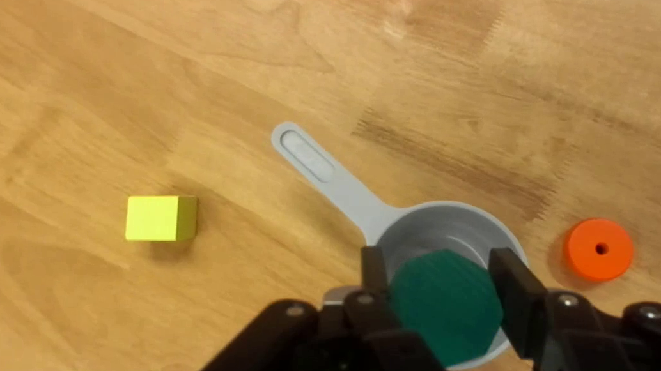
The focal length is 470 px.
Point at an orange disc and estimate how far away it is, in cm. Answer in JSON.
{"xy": [597, 242], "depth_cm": 27.0}
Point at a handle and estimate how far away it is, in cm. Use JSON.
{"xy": [367, 212], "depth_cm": 24.5}
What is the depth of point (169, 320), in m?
0.316
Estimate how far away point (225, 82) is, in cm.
33.4
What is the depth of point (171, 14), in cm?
34.7
